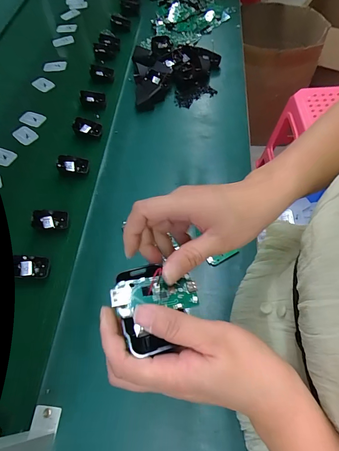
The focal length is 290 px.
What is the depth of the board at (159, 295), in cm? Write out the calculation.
Endpoints: (110, 297), (196, 285)
Physical span: about 6.5 cm
Apparent span = sqrt((196 - 110)^2 + (297 - 285)^2) = 87 px
Distance = focal length * physical span / apparent span = 290 * 6.5 / 87 = 21.7 cm
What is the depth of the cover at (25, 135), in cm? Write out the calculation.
Endpoints: (18, 128), (32, 143)
Physical span: about 5.5 cm
Apparent span = sqrt((32 - 18)^2 + (143 - 128)^2) = 21 px
Distance = focal length * physical span / apparent span = 290 * 5.5 / 21 = 76.0 cm
